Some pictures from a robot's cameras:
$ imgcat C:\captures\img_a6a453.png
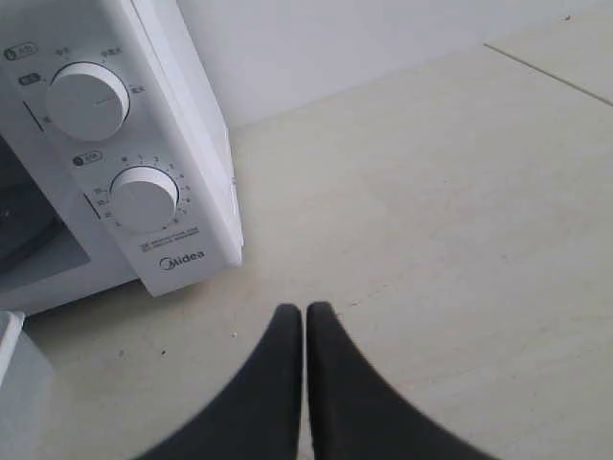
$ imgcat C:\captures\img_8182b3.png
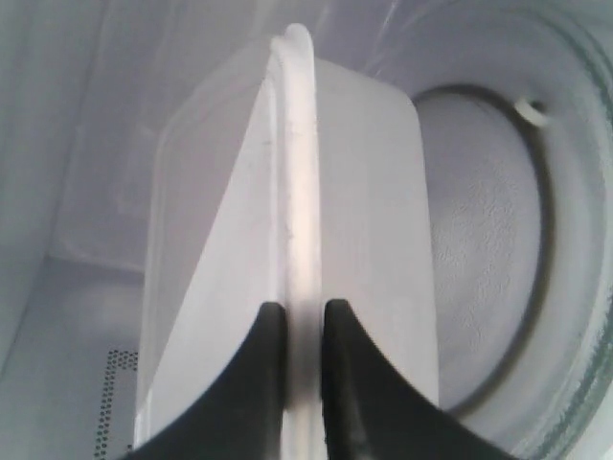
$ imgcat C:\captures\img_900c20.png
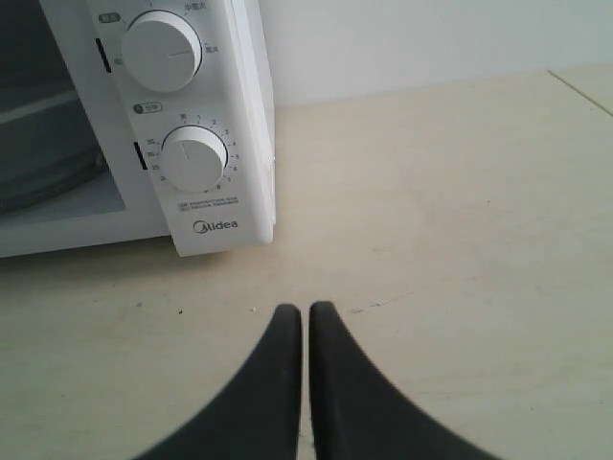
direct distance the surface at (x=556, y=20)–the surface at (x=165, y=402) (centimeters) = 64.6
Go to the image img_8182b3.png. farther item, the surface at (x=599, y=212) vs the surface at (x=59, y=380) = surface at (x=59, y=380)
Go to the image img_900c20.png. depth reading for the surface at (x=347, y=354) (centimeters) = 8.9
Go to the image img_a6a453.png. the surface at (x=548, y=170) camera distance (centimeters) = 41.9
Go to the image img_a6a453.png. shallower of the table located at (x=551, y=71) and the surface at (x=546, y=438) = surface at (x=546, y=438)
